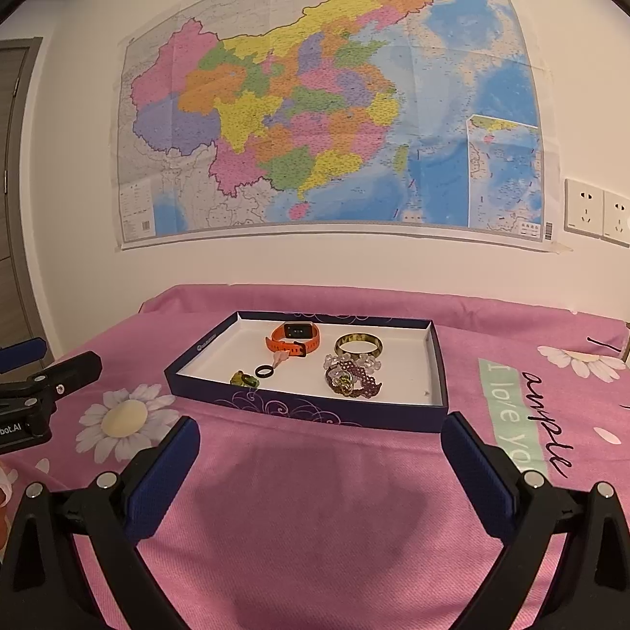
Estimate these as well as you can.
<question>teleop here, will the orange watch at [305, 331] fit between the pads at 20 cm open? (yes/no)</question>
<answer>Yes.</answer>
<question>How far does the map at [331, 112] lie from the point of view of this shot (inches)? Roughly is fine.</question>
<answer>15</answer>
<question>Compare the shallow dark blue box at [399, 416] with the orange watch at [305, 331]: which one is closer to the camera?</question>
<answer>shallow dark blue box</answer>
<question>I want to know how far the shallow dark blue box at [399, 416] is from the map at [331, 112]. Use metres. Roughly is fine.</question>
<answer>0.45</answer>
